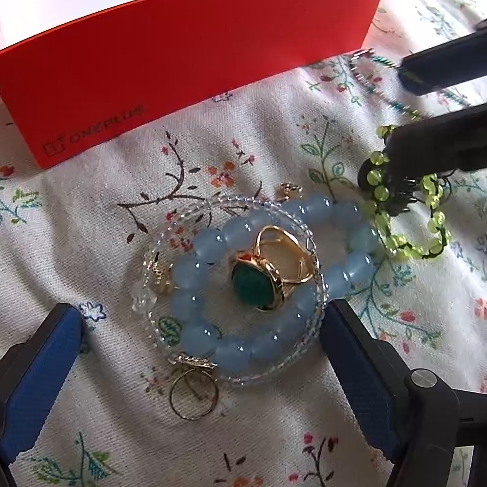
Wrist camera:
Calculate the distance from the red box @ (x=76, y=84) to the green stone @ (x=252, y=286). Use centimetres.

Around 8.6 centimetres.

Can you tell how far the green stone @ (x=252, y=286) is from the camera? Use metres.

Around 0.111 metres.

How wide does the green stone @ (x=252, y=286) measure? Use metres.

Around 0.015 metres.

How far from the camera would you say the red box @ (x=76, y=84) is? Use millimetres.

Around 106 millimetres.

